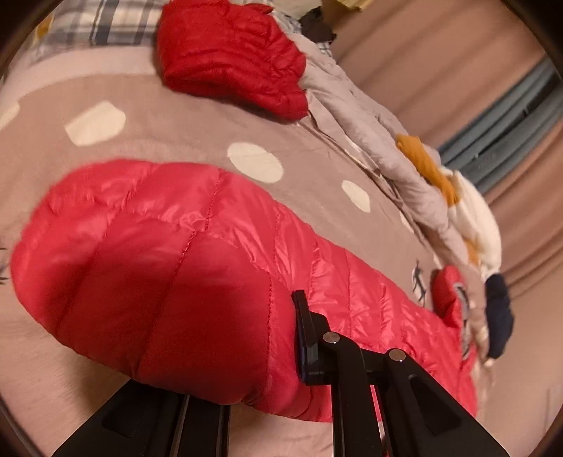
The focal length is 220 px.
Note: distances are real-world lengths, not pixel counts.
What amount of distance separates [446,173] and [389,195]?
1.215 feet

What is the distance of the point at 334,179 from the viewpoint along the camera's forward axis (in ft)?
1.083

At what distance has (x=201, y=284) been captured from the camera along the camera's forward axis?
83mm

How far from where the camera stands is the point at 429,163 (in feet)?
1.917

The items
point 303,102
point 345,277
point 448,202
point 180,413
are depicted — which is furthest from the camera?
point 448,202

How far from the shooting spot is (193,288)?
0.080 meters

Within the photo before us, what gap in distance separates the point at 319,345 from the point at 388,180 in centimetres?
54.6

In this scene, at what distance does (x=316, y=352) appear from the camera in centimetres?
7.5

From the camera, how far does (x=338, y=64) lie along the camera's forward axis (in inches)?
39.84

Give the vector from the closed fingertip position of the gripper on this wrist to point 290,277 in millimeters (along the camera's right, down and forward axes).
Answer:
(6, -13, 2)

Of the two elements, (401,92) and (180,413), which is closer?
(180,413)

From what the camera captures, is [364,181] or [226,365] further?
[364,181]

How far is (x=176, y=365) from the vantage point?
0.055 metres

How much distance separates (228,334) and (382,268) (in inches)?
10.52

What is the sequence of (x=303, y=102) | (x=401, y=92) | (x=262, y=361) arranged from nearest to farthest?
(x=262, y=361) < (x=303, y=102) < (x=401, y=92)

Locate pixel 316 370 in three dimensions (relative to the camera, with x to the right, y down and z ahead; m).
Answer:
(0.013, 0.047, 0.068)

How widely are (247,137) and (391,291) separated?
0.820 ft

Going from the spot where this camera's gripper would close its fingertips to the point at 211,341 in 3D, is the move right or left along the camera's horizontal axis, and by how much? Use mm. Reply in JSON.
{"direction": "left", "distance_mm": 24}

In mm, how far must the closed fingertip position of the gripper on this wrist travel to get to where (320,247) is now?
58

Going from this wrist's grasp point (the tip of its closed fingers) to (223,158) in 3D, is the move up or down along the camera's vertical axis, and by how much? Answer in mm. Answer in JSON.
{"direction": "up", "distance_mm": 122}

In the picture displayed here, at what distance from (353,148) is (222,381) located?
0.534m

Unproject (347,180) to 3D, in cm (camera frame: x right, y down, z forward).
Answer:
(11.6, -10.6, 35.8)

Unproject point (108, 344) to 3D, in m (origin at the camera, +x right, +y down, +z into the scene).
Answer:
(-0.059, 0.035, 0.051)

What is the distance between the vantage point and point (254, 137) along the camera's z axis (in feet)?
0.868

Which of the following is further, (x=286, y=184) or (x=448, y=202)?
(x=448, y=202)

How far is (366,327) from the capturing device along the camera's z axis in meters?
0.156

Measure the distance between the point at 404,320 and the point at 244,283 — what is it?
0.195 m
